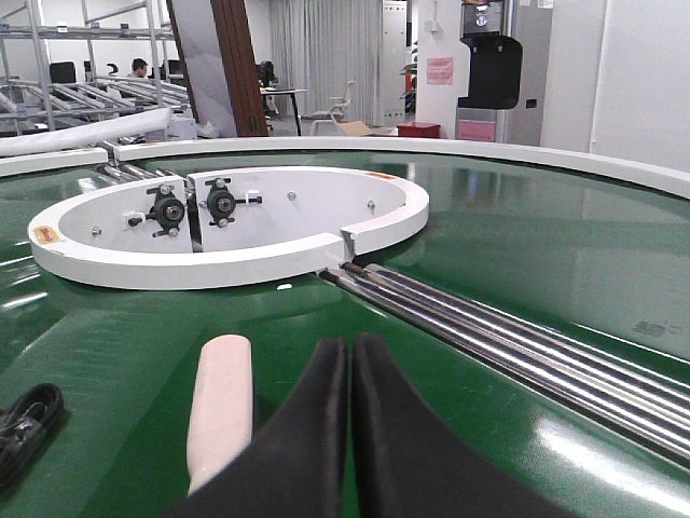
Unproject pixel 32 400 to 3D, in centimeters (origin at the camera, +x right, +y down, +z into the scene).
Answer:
(-23.6, 12.1, 40.5)

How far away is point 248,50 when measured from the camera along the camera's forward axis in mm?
2004

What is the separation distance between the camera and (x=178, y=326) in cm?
55.2

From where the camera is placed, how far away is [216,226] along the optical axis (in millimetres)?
1143

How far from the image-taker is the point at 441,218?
927mm

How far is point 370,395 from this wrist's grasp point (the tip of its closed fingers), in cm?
3.1

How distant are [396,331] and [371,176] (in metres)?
0.591

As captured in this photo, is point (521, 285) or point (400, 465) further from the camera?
point (521, 285)

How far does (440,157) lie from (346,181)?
1.599 feet

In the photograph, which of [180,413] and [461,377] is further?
[461,377]

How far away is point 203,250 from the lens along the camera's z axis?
3.742 ft

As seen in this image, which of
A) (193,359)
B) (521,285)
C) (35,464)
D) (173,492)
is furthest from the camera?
(521,285)

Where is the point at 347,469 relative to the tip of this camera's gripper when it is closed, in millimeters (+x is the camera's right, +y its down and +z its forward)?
(1, 119, 229)

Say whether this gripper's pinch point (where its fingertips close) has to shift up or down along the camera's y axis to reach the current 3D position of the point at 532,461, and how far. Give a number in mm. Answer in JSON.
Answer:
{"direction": "down", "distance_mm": 117}

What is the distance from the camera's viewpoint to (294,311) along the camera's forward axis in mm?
582

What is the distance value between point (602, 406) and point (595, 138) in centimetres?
325.8

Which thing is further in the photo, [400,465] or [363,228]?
[363,228]

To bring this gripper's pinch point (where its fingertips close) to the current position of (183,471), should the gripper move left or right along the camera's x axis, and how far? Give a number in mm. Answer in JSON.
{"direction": "left", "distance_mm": 108}

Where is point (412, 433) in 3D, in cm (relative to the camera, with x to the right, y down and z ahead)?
(1.0, 2.8, 7.8)

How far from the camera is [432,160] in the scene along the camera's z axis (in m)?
1.480

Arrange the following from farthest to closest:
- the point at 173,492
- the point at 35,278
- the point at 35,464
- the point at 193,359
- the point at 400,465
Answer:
the point at 35,278, the point at 193,359, the point at 35,464, the point at 173,492, the point at 400,465

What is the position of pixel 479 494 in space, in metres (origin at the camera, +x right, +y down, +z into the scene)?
(0.015, 0.029, 0.061)

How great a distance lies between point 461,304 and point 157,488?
36.0cm

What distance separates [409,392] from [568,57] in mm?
3668

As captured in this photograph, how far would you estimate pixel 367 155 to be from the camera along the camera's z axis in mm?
1566

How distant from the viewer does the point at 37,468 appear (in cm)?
36.3

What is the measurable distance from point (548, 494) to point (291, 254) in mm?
399
